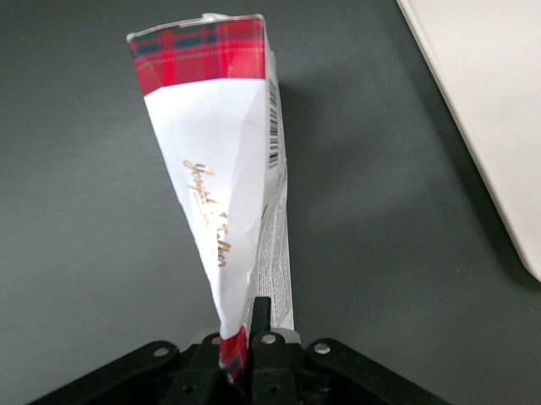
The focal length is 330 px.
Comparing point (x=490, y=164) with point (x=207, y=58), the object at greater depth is point (x=490, y=164).
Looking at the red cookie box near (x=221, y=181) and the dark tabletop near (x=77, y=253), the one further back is the dark tabletop.
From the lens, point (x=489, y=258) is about 0.22 metres away.
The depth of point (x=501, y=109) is 0.20 metres.
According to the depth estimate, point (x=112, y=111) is 0.21 metres from the camera.
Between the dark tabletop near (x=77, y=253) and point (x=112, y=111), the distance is 0.10 metres.
